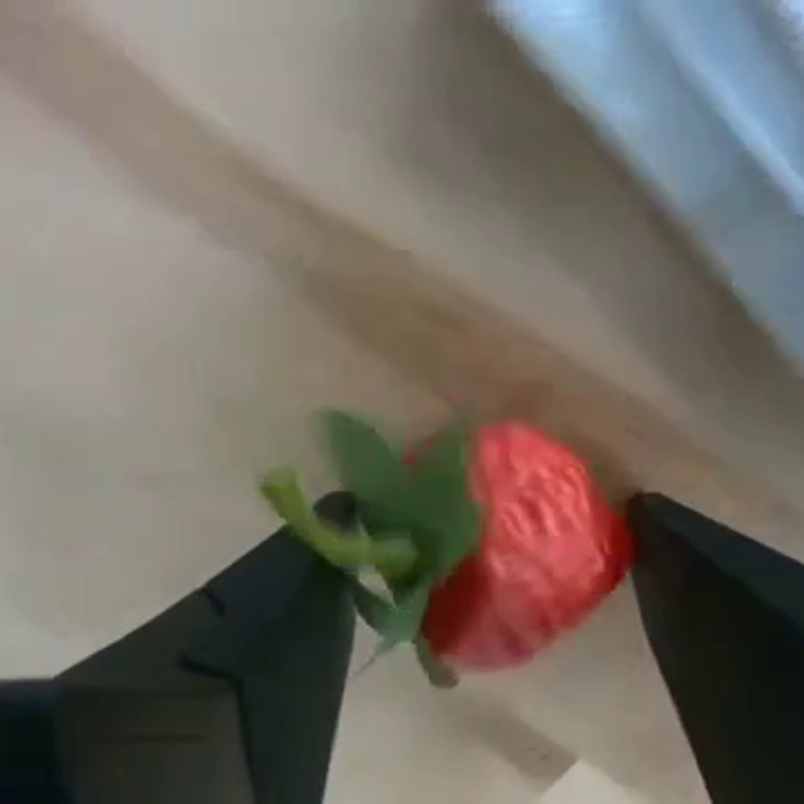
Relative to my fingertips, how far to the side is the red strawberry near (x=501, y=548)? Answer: 3 millimetres left.
